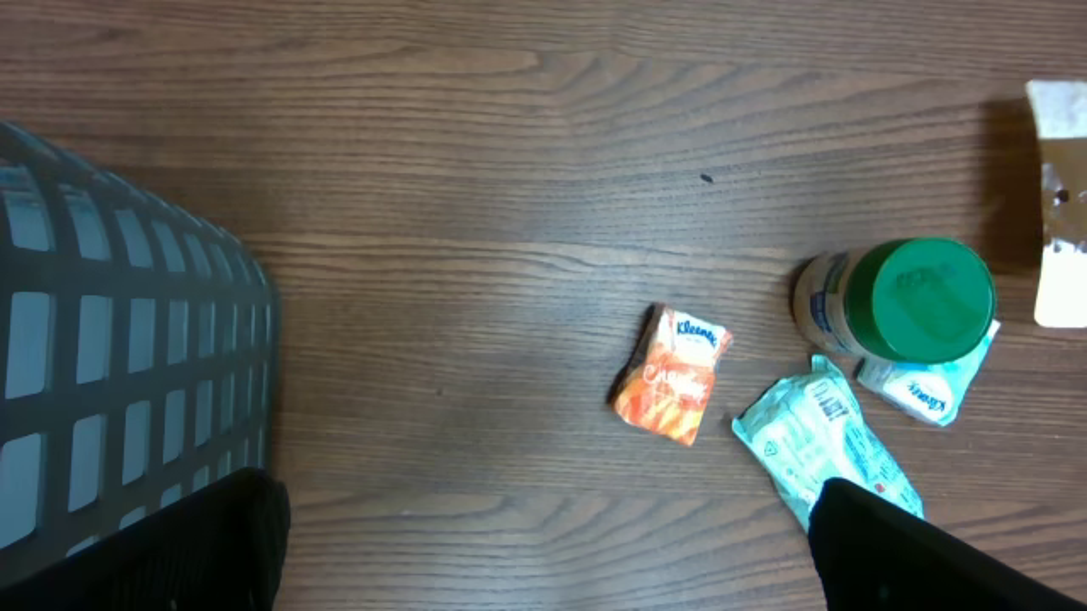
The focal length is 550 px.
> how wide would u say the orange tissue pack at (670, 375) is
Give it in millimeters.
49 millimeters
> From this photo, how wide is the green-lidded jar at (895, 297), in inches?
2.4 inches
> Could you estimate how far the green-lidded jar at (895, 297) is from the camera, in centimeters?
27.7 centimeters
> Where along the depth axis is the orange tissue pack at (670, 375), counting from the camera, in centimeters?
32.6 centimeters
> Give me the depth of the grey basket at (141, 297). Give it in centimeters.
19.2 centimeters
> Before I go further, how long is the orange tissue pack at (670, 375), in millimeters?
72 millimeters
